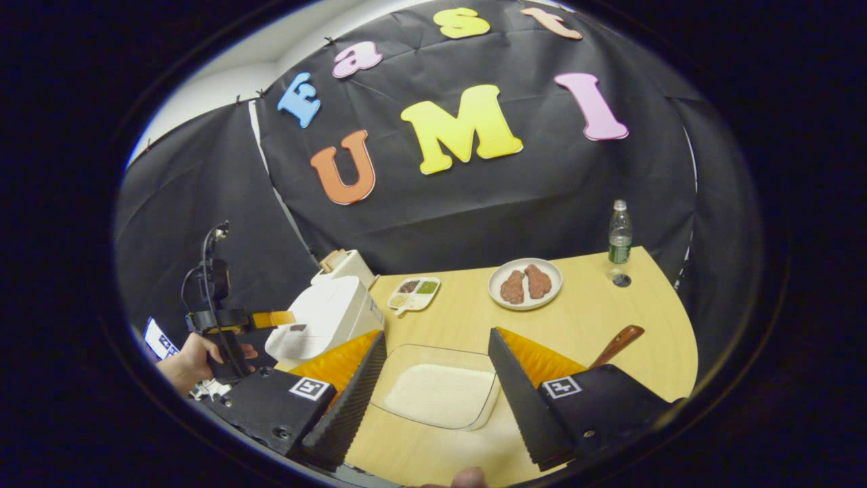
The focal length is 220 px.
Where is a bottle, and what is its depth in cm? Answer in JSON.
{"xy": [619, 234], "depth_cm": 36.0}
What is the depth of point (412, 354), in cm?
42.0
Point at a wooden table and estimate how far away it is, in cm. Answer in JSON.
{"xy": [576, 318], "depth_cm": 37.1}
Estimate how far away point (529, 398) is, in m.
0.07
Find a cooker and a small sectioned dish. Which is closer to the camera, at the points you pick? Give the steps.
Cooker: pixel (328, 315), depth ~ 40.7 cm
Small sectioned dish: pixel (412, 295), depth ~ 65.2 cm
Compare the depths: 40.7 < 65.2
Answer: cooker
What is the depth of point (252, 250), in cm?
75.7
